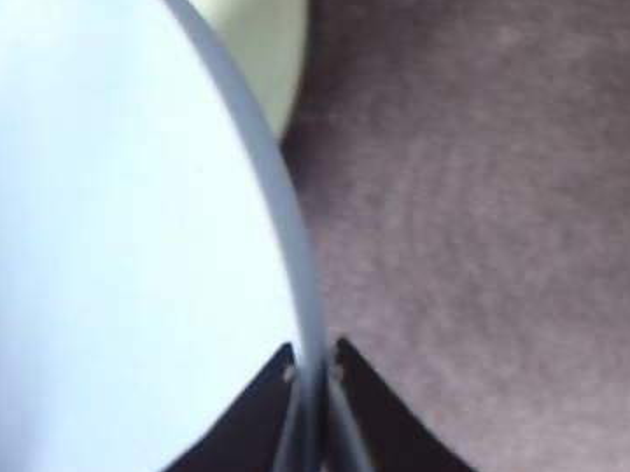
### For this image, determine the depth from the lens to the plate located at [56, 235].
193mm

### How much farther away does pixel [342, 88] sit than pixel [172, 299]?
128mm

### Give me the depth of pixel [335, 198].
293mm

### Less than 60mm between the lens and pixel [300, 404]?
No

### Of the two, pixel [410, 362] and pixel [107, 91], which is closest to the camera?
Pixel [107, 91]

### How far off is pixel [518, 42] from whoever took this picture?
256mm

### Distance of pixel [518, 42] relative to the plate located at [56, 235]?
157mm

